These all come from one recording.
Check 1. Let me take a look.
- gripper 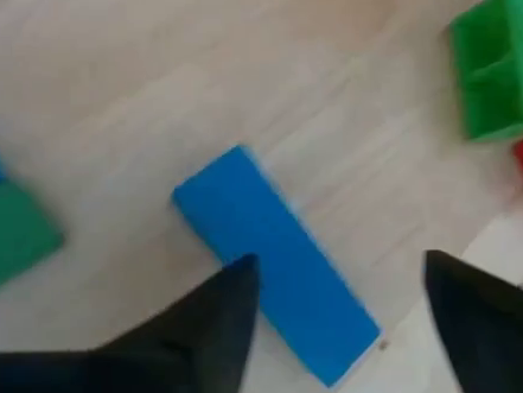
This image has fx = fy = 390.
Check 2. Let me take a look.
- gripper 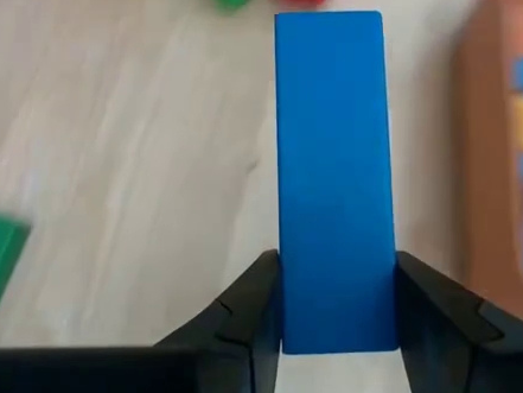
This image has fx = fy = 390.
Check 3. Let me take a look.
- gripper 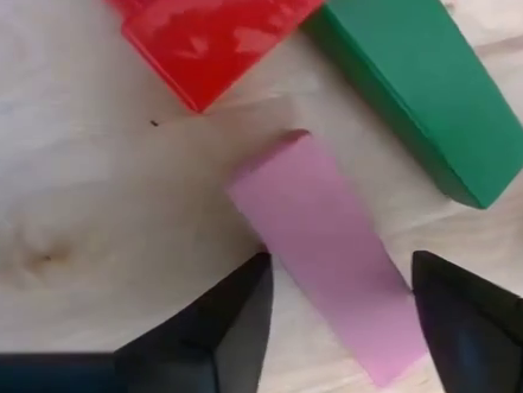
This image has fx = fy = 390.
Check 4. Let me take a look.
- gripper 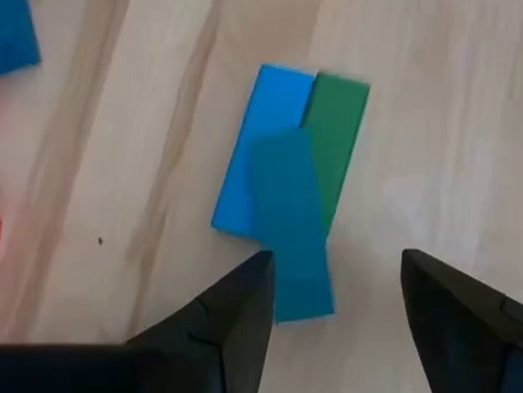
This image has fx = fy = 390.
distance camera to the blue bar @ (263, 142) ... 15 cm
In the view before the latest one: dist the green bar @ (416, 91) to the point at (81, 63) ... 7 cm
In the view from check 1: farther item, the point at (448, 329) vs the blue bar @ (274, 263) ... The blue bar @ (274, 263)
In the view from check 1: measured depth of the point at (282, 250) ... 13 cm
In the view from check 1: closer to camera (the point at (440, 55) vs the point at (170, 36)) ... The point at (170, 36)
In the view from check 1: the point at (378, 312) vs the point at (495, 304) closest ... The point at (495, 304)
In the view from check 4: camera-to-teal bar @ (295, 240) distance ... 14 cm
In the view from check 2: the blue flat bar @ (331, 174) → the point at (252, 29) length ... 19 cm
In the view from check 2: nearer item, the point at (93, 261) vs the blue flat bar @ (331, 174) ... The blue flat bar @ (331, 174)
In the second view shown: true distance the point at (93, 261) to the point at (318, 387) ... 14 cm
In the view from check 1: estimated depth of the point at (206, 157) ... 15 cm
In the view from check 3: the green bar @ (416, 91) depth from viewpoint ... 9 cm
